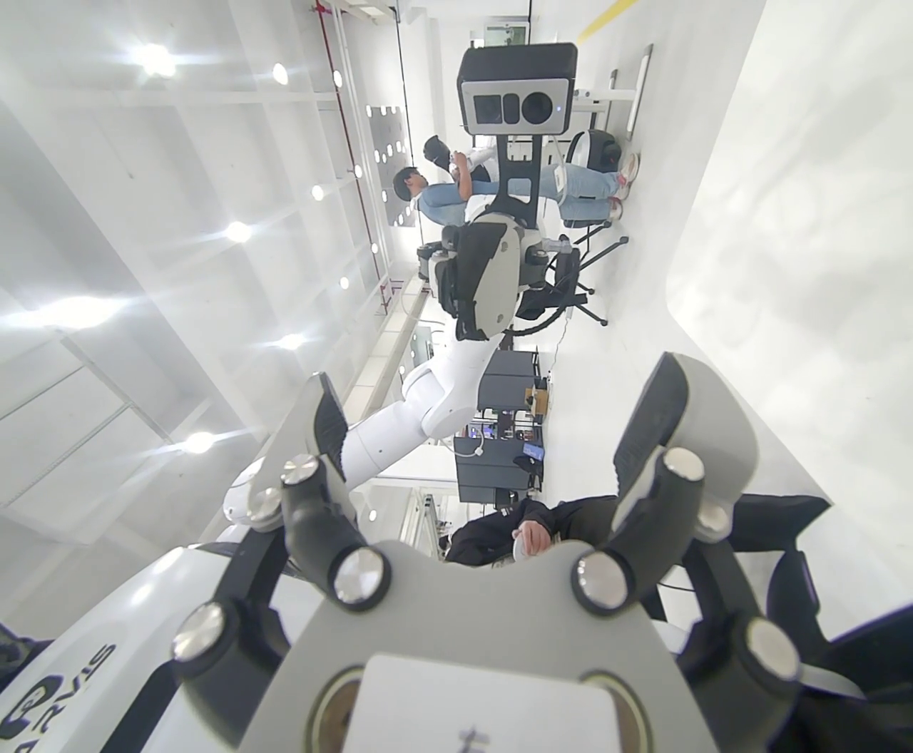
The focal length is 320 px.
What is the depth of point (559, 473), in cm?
396.5
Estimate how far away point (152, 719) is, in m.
0.234
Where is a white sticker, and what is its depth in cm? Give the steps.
Location: (414, 704)
Endpoints: (356, 703), (613, 703)
Apparent size = 613 - 356 = 257 px
Actual size ~ 3.5 cm
Distance from the camera = focal length * actual size / apparent size = 320 * 3.5 / 257 = 4.4 cm
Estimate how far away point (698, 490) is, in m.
0.065
